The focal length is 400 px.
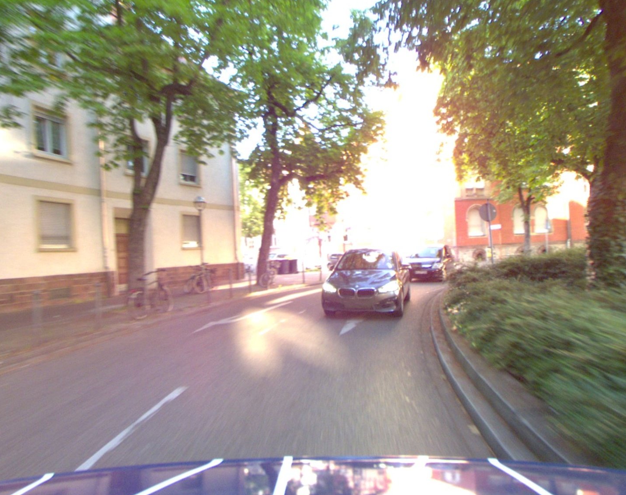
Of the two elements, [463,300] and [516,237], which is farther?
[516,237]

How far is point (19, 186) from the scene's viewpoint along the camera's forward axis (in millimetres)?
11525

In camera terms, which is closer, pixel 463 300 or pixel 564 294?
pixel 463 300

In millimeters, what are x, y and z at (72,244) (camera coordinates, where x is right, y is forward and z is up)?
(-8284, 13163, 101)

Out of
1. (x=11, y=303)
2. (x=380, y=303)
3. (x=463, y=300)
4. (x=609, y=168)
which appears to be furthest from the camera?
(x=11, y=303)

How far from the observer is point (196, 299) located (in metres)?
14.2

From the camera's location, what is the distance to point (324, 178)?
19.7 meters

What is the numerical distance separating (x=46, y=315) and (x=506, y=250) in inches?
1350

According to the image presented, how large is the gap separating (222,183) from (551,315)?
58.8 ft

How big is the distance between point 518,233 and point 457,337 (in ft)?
111

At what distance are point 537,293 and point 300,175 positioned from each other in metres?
15.5

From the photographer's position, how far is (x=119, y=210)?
15102mm

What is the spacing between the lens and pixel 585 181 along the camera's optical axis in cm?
995

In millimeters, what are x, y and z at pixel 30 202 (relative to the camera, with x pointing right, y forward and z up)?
(-8743, 11828, 1379)

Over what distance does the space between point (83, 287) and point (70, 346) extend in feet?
22.3

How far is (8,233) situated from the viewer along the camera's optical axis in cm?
1115

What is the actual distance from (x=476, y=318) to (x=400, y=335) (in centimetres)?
196

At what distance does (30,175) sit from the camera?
11.9 metres

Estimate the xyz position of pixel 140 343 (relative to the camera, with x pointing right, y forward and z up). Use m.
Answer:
(-3.45, 7.65, -1.91)

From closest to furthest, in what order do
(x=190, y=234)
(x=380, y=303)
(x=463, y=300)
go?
1. (x=463, y=300)
2. (x=380, y=303)
3. (x=190, y=234)

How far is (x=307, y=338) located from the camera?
25.0 ft

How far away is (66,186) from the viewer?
1306 centimetres

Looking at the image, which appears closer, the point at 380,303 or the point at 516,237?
the point at 380,303
